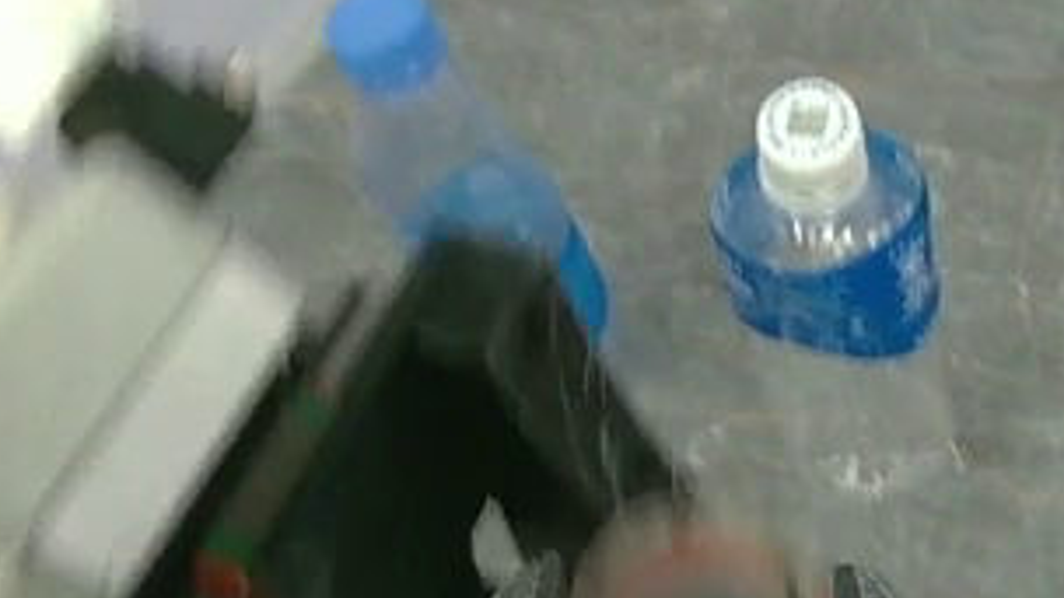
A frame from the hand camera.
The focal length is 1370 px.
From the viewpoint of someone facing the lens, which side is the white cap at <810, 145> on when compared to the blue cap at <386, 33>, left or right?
Left

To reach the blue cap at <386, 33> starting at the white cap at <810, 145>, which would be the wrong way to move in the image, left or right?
Right

